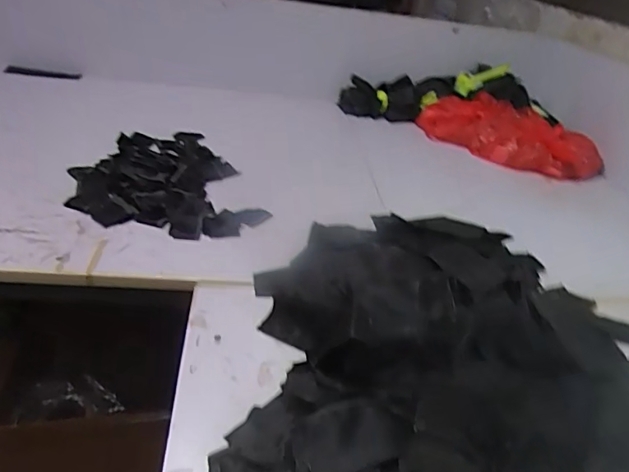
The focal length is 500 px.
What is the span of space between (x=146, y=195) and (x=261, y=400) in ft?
1.439

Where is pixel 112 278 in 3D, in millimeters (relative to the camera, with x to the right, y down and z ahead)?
(-259, 54, 643)

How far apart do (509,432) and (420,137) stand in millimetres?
1039

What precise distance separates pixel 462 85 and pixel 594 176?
0.419 m

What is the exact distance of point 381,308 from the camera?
54.2cm

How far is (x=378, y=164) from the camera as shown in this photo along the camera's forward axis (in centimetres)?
140.1

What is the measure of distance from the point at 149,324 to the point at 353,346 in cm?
65.7

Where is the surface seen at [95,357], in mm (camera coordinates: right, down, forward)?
(-458, 254, 1050)

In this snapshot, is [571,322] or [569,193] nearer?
[571,322]

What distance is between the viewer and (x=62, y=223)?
0.727 metres

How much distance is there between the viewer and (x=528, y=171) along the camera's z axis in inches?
45.27

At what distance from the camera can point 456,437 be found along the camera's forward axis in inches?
15.80

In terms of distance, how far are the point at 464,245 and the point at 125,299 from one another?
463mm

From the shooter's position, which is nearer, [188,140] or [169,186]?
[169,186]

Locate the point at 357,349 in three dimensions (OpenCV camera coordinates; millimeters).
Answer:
(42, 111, 490)

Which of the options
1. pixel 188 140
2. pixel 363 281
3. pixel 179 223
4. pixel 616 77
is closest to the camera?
pixel 363 281

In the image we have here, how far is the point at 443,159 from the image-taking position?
4.180 ft

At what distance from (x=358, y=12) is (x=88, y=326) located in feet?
3.497

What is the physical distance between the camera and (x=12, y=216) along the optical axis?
740 millimetres

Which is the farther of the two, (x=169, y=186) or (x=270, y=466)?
(x=169, y=186)

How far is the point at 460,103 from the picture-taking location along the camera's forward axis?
1316mm

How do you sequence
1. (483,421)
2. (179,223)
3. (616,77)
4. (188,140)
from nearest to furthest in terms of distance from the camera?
1. (483,421)
2. (179,223)
3. (188,140)
4. (616,77)

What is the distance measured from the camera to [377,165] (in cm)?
138.6
